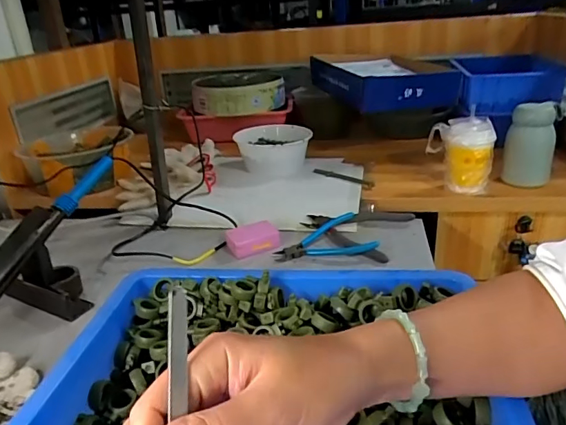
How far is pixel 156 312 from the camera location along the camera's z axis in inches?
18.82

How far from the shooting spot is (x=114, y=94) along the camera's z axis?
4.744ft

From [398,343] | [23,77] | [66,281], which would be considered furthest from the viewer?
[23,77]

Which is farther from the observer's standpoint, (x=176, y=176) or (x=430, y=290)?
(x=176, y=176)

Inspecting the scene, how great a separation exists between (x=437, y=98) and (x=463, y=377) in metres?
0.814

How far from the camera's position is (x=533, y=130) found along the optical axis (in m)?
0.791

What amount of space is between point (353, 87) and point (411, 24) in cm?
36.0

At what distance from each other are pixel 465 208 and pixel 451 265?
13.1 cm

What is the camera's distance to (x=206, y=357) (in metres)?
0.219

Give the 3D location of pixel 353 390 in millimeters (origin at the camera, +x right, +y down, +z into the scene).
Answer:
(37, 93, 237)

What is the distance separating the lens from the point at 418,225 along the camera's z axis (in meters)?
0.733

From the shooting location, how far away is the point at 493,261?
855mm

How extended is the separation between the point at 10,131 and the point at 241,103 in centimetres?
54.8

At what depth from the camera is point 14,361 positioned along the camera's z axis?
19.46 inches

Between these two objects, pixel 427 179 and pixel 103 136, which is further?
pixel 103 136

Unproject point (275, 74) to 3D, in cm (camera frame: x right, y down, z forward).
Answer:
(-2.6, -45.2, 148.0)

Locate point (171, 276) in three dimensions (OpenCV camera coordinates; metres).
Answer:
(-0.124, 0.071, 0.502)

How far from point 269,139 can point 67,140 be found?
48.4 cm

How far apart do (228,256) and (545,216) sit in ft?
1.838

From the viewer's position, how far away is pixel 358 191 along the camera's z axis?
0.861m

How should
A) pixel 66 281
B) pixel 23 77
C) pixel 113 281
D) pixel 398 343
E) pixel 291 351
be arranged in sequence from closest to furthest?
pixel 291 351, pixel 398 343, pixel 66 281, pixel 113 281, pixel 23 77

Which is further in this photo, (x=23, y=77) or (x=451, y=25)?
(x=451, y=25)

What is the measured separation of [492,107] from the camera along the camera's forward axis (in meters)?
0.995
